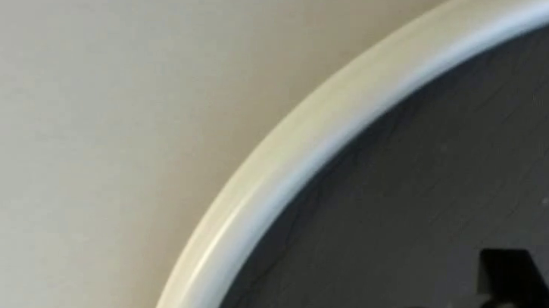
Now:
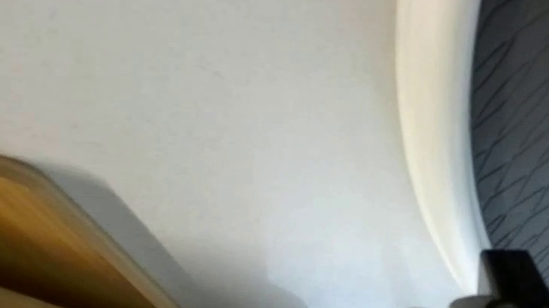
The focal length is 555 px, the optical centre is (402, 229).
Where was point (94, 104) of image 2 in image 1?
out of view
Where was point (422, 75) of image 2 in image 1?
out of view
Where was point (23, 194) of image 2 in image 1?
out of view
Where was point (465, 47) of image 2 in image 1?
out of view
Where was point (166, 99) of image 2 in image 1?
out of view
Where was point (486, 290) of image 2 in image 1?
on the gripper
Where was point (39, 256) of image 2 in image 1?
out of view
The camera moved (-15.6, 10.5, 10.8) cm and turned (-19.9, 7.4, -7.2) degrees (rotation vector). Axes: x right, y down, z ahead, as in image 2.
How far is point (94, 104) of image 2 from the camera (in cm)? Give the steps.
Match in image 1: out of view, so can't triangulate
Estimated depth ~ 16.3 cm
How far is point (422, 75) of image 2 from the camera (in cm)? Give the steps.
Match in image 1: out of view, so can't triangulate
Estimated depth ~ 15.8 cm
